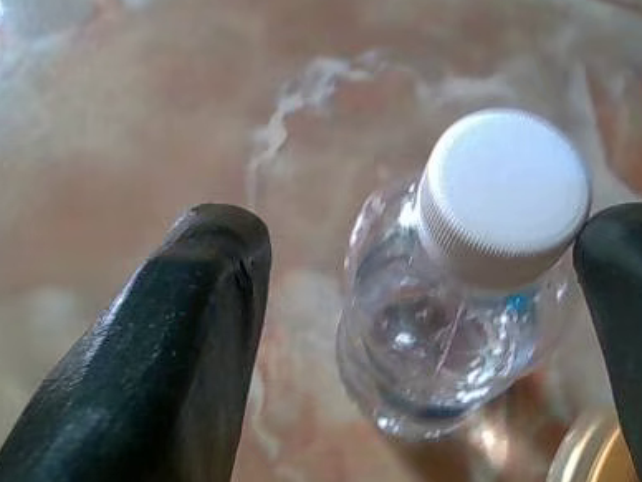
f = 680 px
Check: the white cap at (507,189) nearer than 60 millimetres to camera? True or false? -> False
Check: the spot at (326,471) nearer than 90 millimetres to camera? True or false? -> False
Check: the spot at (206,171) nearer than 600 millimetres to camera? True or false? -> True
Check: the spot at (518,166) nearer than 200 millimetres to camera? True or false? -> True
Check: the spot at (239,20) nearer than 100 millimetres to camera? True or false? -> False
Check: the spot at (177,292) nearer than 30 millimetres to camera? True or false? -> False
